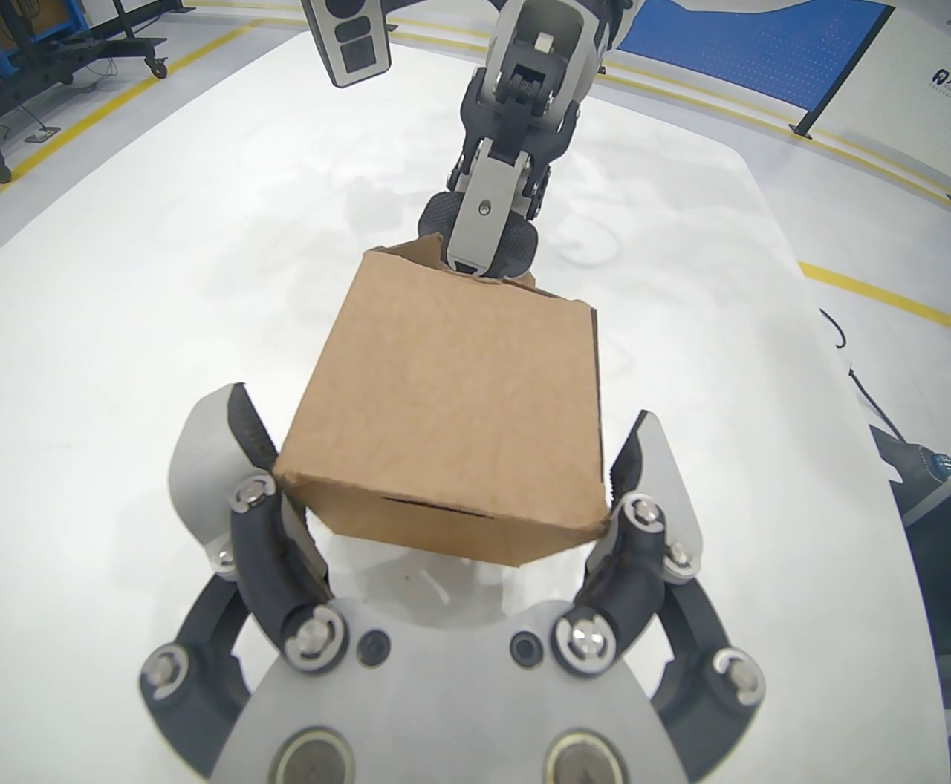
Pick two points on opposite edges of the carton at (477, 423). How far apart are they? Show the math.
True size ≈ 8.2 cm
Edge pixels: (319, 356), (602, 476)
Size in pixels = √((602 - 319)² + (476 - 356)²) = 307 px
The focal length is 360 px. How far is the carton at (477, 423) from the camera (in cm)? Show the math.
Distance = focal length × true size / size in pixels = 360 × 8.2 / 307 = 9.6 cm
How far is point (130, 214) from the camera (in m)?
0.224
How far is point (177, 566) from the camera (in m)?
0.132
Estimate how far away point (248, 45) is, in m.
1.900
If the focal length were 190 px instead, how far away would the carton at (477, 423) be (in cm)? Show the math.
Distance = focal length × true size / size in pixels = 190 × 8.2 / 307 = 5.1 cm
